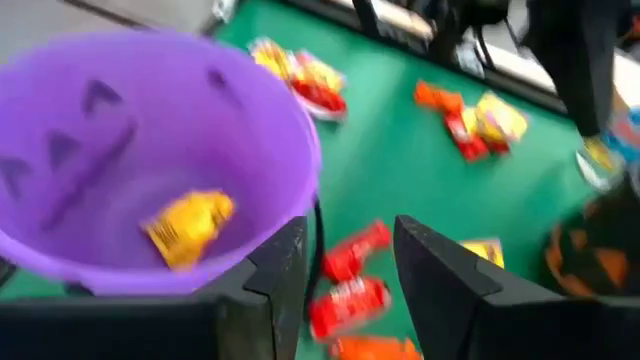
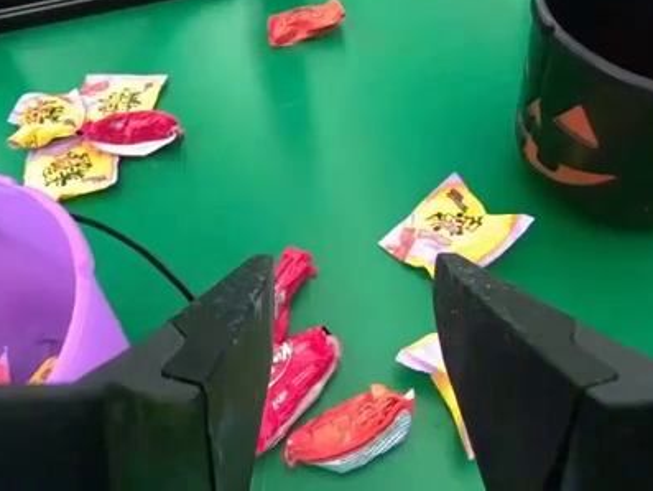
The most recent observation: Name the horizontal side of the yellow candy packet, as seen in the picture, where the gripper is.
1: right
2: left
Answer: 2
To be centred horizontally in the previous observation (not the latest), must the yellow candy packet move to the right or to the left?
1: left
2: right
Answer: 2
